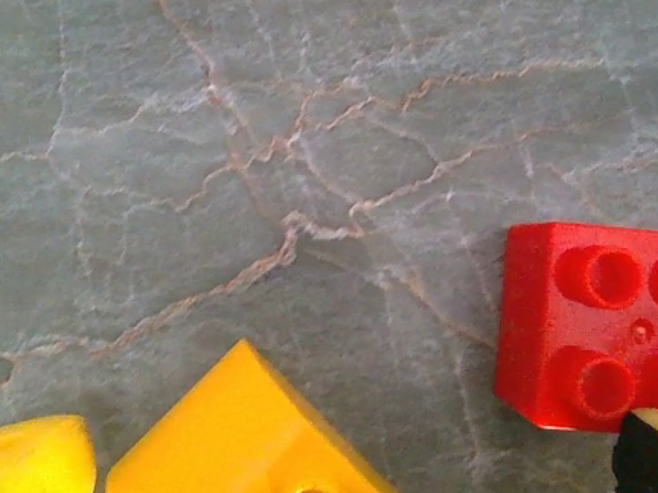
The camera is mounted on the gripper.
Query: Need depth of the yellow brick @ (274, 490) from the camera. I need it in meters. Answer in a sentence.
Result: Along the camera's viewing axis, the yellow brick @ (274, 490) is 0.087 m out.
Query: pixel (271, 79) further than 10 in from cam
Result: Nope.
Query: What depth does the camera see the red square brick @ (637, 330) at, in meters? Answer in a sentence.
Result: In this image, the depth of the red square brick @ (637, 330) is roughly 0.094 m.
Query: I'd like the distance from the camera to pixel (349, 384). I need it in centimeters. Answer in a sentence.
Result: From the viewpoint of this photo, pixel (349, 384) is 10.8 cm away.
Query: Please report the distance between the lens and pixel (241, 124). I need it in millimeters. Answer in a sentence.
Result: The distance from the camera to pixel (241, 124) is 110 mm.
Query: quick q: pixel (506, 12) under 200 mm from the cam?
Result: Yep.
